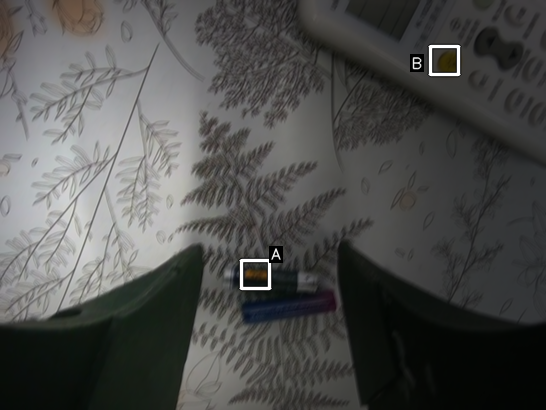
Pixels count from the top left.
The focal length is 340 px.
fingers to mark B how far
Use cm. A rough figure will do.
10 cm

